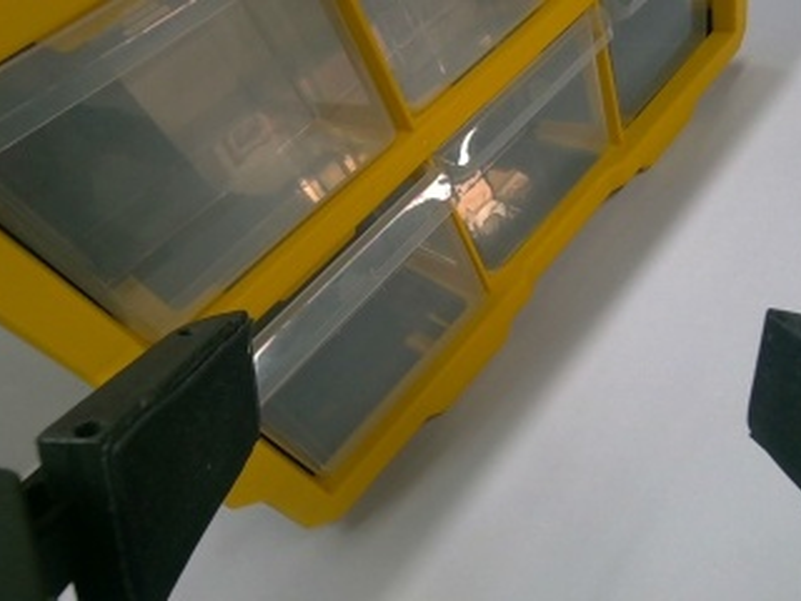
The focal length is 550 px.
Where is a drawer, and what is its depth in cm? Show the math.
Position in the image: (148, 143)
Endpoints: (18, 237), (345, 41)
Apparent size = √((345 − 18)² + (237 − 41)²) = 381 px
True size ≈ 11.2 cm
Depth = focal length × true size / apparent size = 550 × 11.2 / 381 = 16.2 cm
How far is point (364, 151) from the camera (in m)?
0.201
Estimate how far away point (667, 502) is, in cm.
20.5
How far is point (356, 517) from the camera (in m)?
0.247
